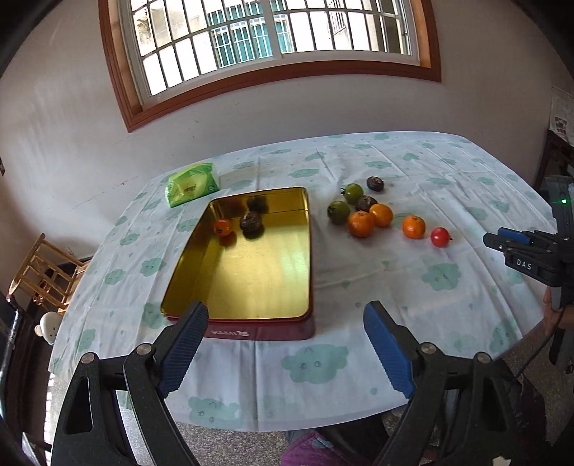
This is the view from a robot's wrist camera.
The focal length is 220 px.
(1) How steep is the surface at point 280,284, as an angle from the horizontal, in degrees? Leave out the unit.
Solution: 1
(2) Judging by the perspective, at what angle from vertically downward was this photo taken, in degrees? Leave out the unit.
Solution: 50
